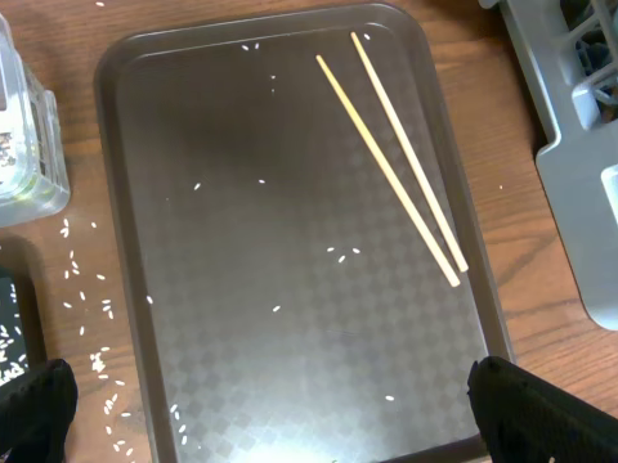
Looking at this photo, what's the depth of the black tray at pixel (278, 378)? In millimeters, please. No need to be exact.
342 millimeters
How far laterally do the gripper fingers have to travel to be aligned with the black tray at pixel (278, 378)? In millimeters, please. No need to be exact.
right: 3 millimeters
